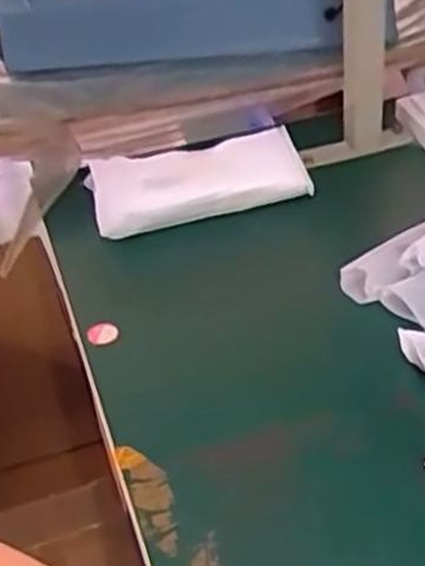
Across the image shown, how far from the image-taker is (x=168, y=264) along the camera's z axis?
2.793ft

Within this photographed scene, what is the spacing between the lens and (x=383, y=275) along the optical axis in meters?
0.660

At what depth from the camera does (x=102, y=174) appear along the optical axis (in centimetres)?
75.8

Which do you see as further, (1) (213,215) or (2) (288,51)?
(2) (288,51)

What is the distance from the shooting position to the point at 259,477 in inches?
21.95

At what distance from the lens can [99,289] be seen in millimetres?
870

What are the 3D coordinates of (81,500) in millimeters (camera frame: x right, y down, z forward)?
(-158, 263, 975)

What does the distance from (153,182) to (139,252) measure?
90 mm

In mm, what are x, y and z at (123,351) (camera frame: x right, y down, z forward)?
(-101, 80, 939)

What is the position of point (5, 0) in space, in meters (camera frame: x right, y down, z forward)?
(-0.201, -0.275, 0.866)

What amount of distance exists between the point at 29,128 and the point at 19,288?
25.81 inches

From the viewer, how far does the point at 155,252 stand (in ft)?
2.739

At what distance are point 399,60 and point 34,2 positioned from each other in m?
0.380

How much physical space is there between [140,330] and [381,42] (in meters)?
0.397

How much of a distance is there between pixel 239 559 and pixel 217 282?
387mm

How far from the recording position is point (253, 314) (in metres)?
0.913

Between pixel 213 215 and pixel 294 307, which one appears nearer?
pixel 213 215

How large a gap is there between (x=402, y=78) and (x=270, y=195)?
0.814 ft

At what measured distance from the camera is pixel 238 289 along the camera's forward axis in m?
0.888

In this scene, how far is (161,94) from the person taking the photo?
33.01 inches
